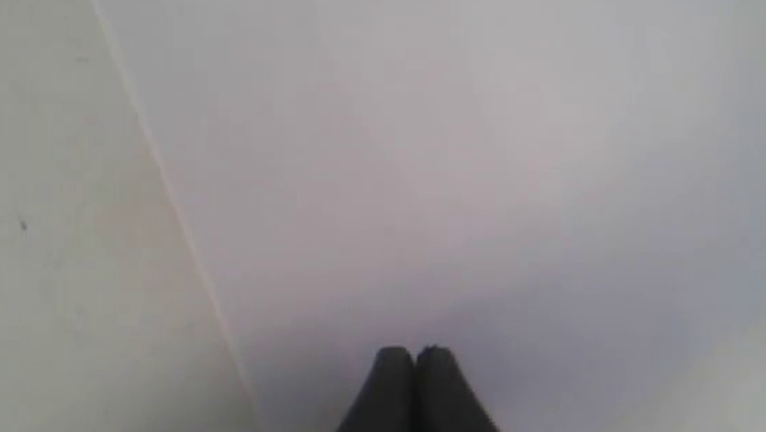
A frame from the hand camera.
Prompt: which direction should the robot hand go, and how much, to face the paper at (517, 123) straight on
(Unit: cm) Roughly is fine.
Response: Right: 2 cm, then up: 4 cm

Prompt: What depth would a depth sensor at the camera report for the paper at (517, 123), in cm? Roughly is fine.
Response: About 15 cm

